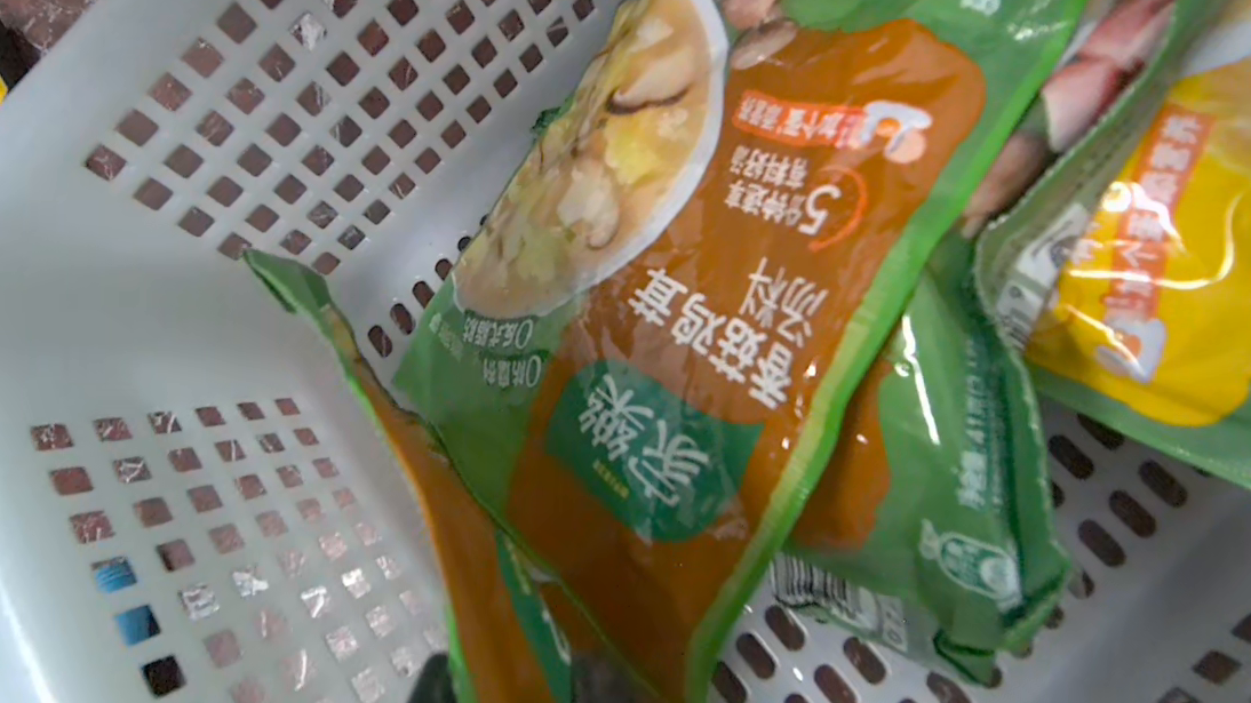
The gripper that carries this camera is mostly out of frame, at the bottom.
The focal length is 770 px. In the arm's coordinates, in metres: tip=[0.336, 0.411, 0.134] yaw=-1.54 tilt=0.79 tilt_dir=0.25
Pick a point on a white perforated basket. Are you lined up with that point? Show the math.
White perforated basket: at (9, 341)
Going straight down, the gripper lands at: (520, 694)
Offset right in the image: about -0.118 m
Offset up in the image: about 0.052 m
Image right, in the arm's axes = (cos(yaw), sin(yaw)) = (cos(-1.54), sin(-1.54)) = (0.031, -1.000)
Image up, in the arm's axes = (-sin(yaw), cos(yaw)) = (1.000, 0.031)
Move = offset right * image right + offset up * image up = -0.118 * (0.031, -1.000) + 0.052 * (1.000, 0.031) = (0.048, 0.120) m
Goal = tip + move = (0.336, 0.411) + (0.048, 0.120) = (0.384, 0.531) m
Distance to move = sqrt(0.048^2 + 0.120^2) = 0.129 m
Lined up (within 0.02 m)? 0.129 >= 0.02, so no
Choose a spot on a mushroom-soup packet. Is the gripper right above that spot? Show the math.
Mushroom-soup packet: at (686, 293)
Going straight down, the gripper lands at: (520, 694)
Offset right in the image: about 0.022 m
Offset up in the image: about 0.060 m
Image right, in the arm's axes = (cos(yaw), sin(yaw)) = (cos(-1.54), sin(-1.54)) = (0.031, -1.000)
Image up, in the arm's axes = (-sin(yaw), cos(yaw)) = (1.000, 0.031)
Move = offset right * image right + offset up * image up = 0.022 * (0.031, -1.000) + 0.060 * (1.000, 0.031) = (0.061, -0.020) m
Goal = tip + move = (0.336, 0.411) + (0.061, -0.020) = (0.397, 0.391) m
Distance to move = sqrt(0.061^2 + (-0.020)^2) = 0.064 m
Lined up (within 0.02 m)? 0.064 >= 0.02, so no
